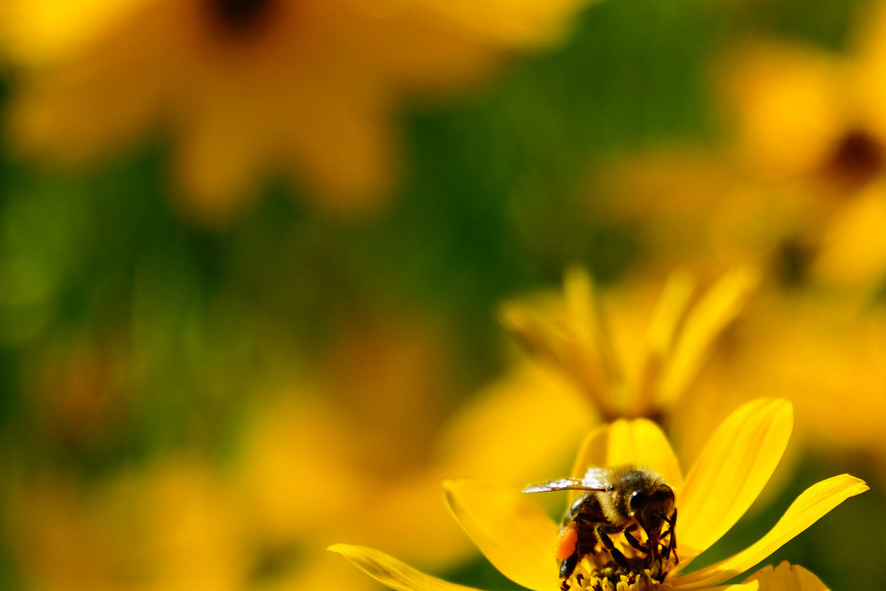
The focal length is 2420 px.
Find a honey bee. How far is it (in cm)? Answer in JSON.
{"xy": [615, 518], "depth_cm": 19.3}
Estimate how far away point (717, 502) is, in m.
0.194
